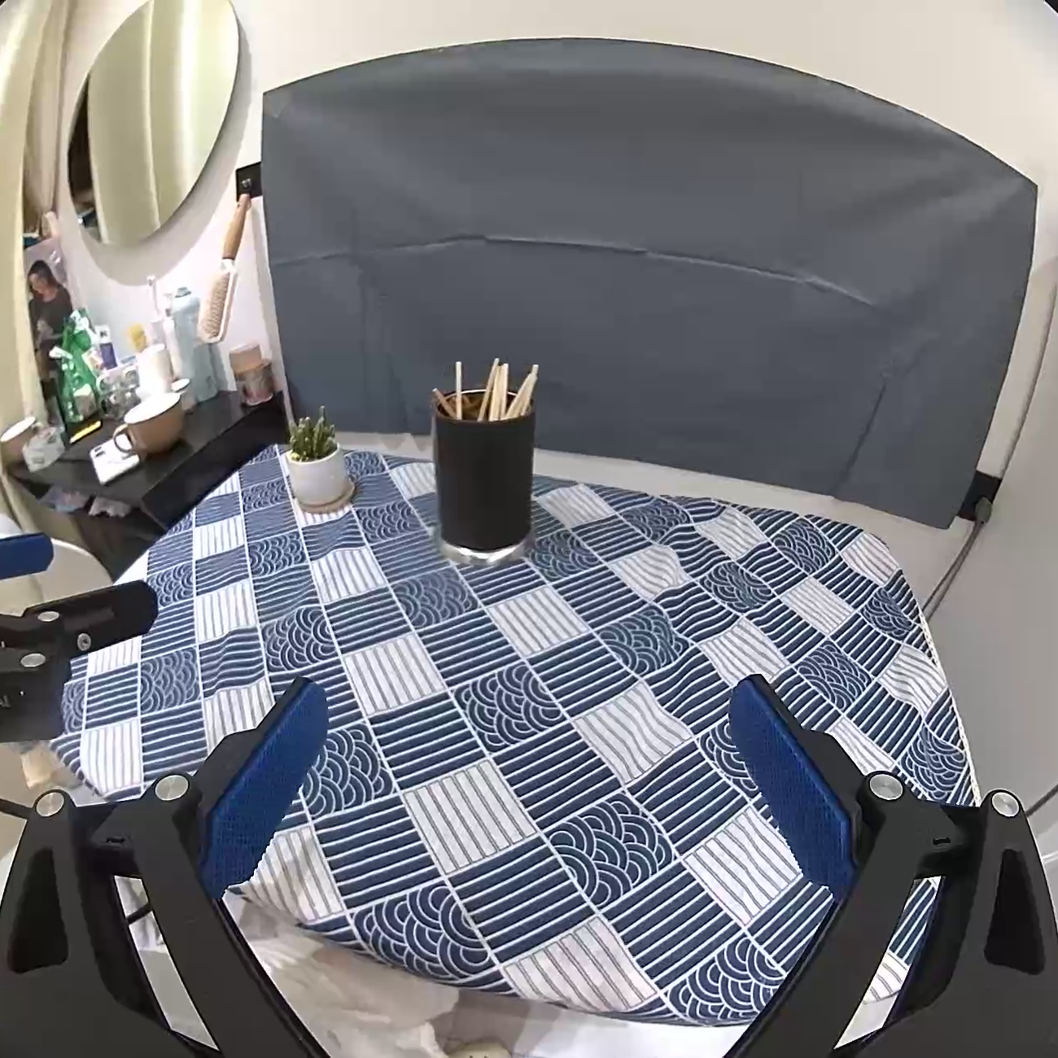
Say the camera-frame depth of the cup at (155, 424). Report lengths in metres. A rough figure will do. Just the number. 0.60
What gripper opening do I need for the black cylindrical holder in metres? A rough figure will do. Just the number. 0.10
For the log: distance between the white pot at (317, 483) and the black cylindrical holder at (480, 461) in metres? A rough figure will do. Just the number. 0.24
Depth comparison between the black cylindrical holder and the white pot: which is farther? white pot
